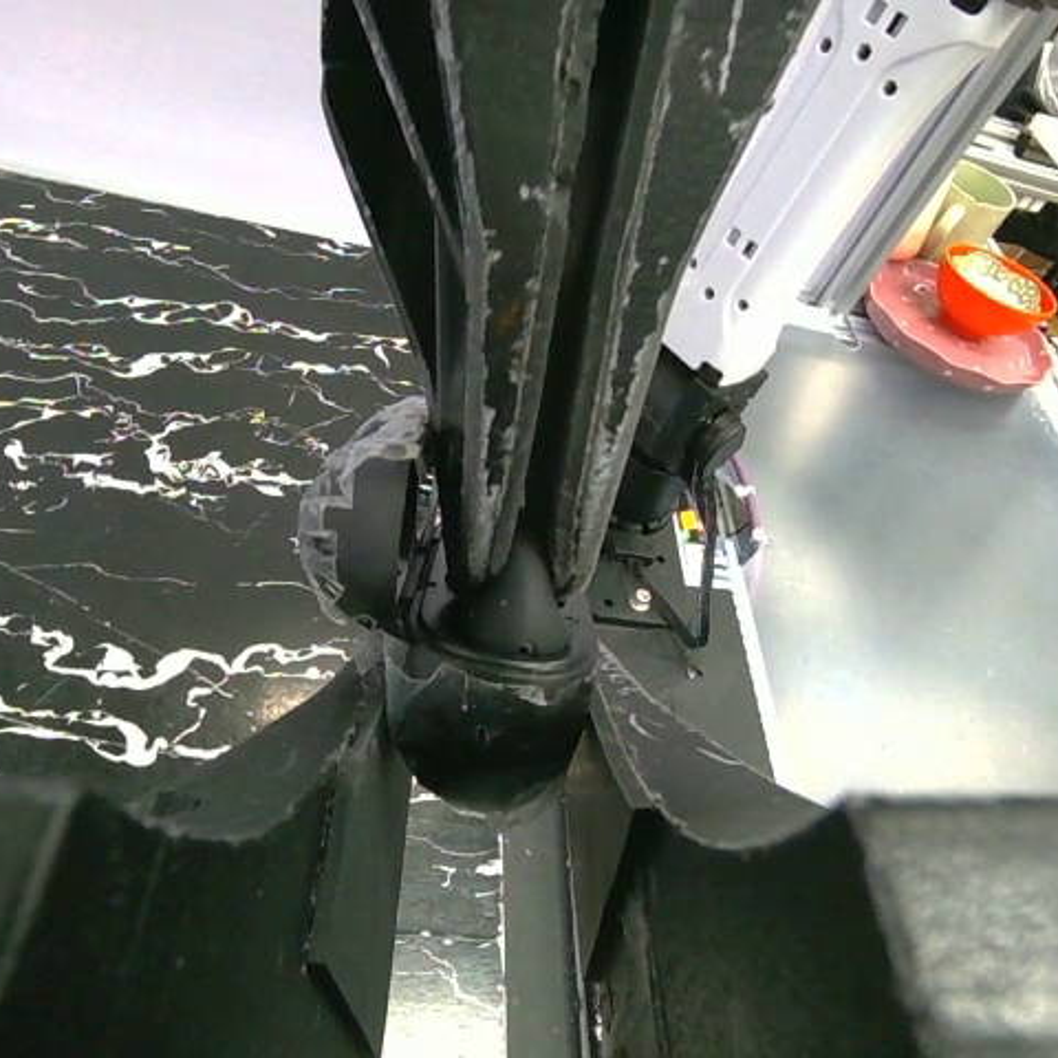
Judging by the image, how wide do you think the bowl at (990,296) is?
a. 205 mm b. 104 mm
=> b
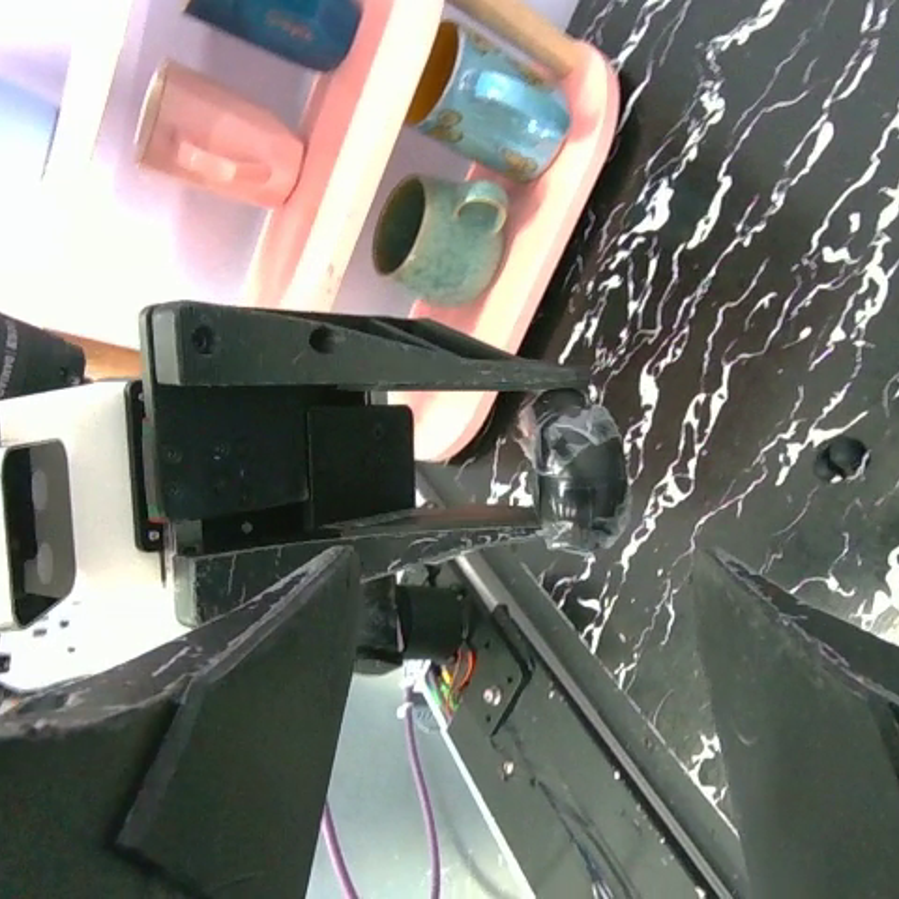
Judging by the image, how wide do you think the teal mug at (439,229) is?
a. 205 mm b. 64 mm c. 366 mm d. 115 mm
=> d
